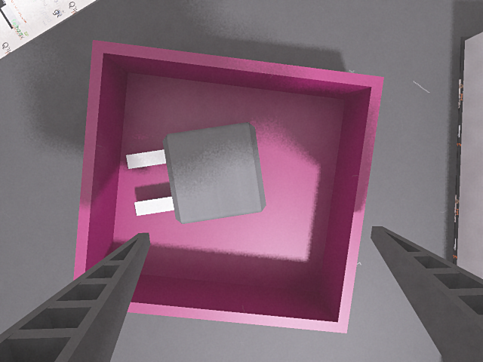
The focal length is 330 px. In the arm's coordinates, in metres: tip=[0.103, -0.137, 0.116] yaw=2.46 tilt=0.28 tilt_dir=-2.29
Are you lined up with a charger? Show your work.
Charger: at (207, 173)
Going straight down, the gripper lands at: (253, 214)
Error right in the picture ~ -0.022 m
Error up in the picture ~ 0.022 m
Picture right, in the arm's axes = (cos(yaw), sin(yaw)) = (cos(2.46), sin(2.46)) = (-0.777, 0.630)
Picture up, in the arm's axes = (-sin(yaw), cos(yaw)) = (-0.630, -0.777)
Move = error right * picture right + error up * picture up = -0.022 * (-0.777, 0.630) + 0.022 * (-0.630, -0.777) = (0.003, -0.031) m
New position = tip + move = (0.103, -0.137) + (0.003, -0.031) = (0.106, -0.168) m
Distance to move = sqrt(0.003**2 + (-0.031)**2) = 0.031 m
Lined up (within 0.02 m)? 0.031 >= 0.02, so no
